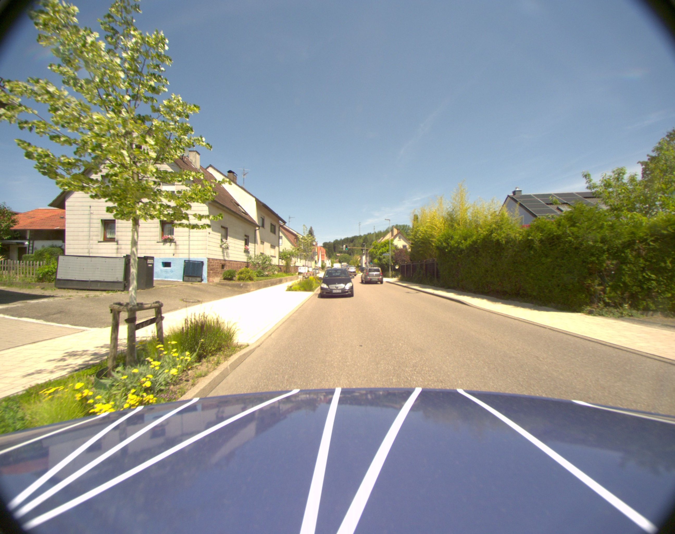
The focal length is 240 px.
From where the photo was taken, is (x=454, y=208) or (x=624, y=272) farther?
(x=454, y=208)

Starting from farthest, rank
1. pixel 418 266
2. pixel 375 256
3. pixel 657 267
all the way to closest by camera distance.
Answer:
pixel 375 256
pixel 418 266
pixel 657 267

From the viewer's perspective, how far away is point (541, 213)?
62.9 feet

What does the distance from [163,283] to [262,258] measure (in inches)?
431

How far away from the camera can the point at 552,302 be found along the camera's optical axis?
7.48 meters

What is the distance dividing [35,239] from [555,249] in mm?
34478

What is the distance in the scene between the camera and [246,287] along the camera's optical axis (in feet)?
48.2

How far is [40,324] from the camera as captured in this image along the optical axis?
5626 mm

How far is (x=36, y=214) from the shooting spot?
72.9ft

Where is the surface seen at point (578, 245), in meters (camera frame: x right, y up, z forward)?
(6.81, 0.69, 6.73)

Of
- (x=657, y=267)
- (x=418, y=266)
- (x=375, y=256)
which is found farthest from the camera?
(x=375, y=256)

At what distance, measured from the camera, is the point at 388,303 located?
11.0 m

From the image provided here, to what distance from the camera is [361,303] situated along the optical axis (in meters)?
11.2

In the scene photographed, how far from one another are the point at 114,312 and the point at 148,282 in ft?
11.8

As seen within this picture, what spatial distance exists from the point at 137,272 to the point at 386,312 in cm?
1025

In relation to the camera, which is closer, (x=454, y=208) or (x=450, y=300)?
(x=450, y=300)

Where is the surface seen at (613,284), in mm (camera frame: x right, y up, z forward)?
(7270, -378, 6265)

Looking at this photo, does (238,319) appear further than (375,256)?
No

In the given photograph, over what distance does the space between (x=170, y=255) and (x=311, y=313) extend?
11273mm

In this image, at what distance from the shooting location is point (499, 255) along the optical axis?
32.8ft

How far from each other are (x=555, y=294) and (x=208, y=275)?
16.7 metres

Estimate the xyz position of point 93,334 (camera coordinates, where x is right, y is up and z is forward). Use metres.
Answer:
(-5.79, -1.53, 5.60)

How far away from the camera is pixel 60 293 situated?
9200 mm
